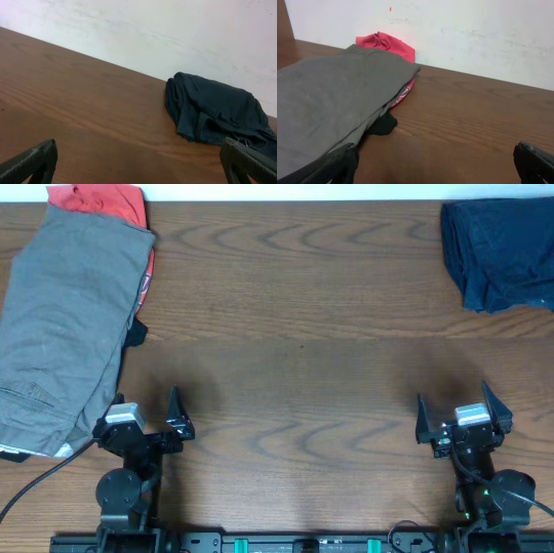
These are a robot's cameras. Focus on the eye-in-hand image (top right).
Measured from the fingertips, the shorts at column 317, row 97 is three hundred fifteen millimetres away.
